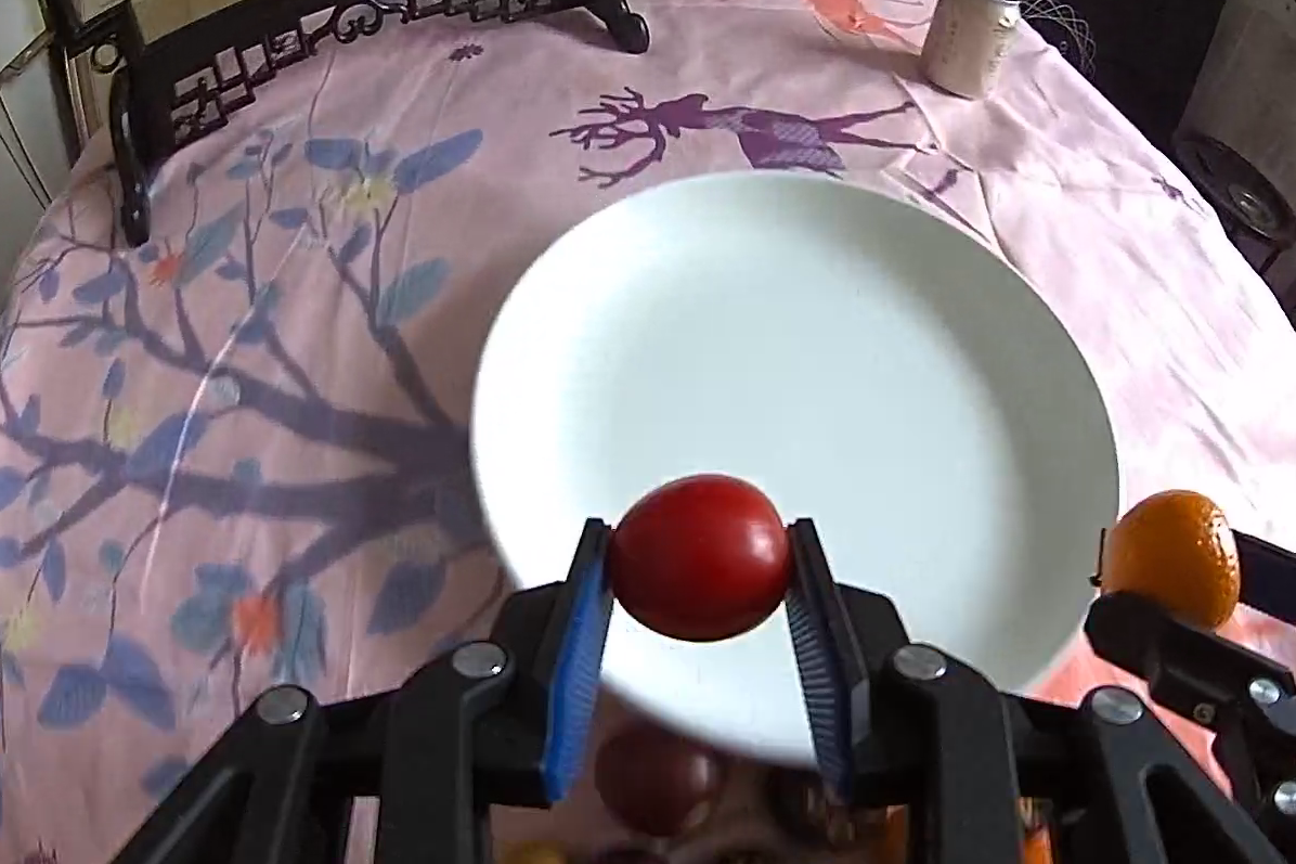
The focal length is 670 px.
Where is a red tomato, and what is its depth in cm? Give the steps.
Location: (698, 561)
Opposite edges: (611, 581), (787, 537)
Size in the image = √((787 − 611)² + (581 − 537)²) = 181 px
Physical size ≈ 3.1 cm
Depth = focal length × physical size ÷ size in the image = 670 × 3.1 ÷ 181 = 11.5 cm
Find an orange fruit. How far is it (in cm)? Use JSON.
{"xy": [1168, 551], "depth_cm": 11.6}
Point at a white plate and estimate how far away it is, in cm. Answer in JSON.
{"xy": [813, 340], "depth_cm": 28.7}
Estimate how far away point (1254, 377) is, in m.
0.304
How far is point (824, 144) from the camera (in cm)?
38.2
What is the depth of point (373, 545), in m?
0.220
